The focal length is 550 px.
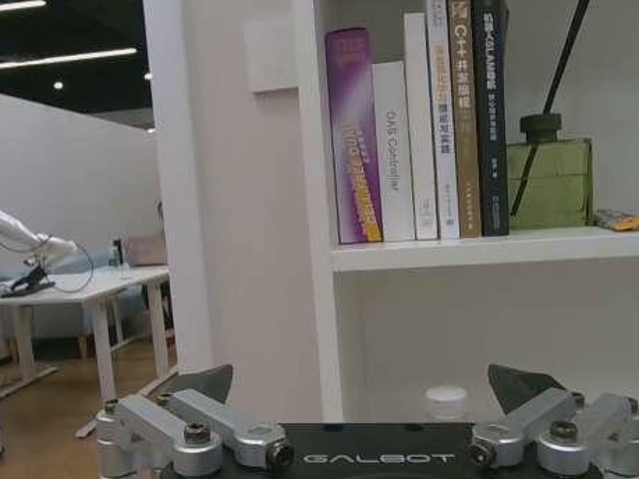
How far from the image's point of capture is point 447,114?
50.6 cm

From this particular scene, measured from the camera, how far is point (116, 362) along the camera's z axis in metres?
3.794

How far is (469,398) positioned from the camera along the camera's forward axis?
707 mm

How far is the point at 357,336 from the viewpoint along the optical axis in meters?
0.660

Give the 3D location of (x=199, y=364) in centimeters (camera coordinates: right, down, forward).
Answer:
(-16.6, 17.4, 76.3)

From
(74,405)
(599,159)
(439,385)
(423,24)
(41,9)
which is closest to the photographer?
(423,24)

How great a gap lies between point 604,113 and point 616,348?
29.4 centimetres

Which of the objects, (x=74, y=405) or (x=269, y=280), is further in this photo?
(x=74, y=405)

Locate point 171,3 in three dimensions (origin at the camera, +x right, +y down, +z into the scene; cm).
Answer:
(-19.3, -30.9, 72.5)

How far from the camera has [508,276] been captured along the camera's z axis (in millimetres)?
690

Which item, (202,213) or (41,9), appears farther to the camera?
(41,9)

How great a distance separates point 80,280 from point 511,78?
304.0 centimetres

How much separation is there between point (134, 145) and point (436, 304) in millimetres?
5276

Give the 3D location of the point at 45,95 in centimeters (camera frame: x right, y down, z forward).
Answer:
(-280.6, -147.4, 567.7)

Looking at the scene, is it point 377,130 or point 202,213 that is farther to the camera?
point 202,213

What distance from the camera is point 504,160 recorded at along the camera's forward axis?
50.7cm

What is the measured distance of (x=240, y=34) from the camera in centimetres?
72.5

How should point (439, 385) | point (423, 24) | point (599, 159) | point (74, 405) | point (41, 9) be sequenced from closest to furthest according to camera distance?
point (423, 24) < point (599, 159) < point (439, 385) < point (74, 405) < point (41, 9)

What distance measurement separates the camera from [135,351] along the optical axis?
4036mm

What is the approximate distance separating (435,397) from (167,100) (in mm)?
511

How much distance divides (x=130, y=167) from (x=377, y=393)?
5100 mm

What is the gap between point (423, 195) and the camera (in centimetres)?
51.7

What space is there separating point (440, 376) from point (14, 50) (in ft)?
20.251
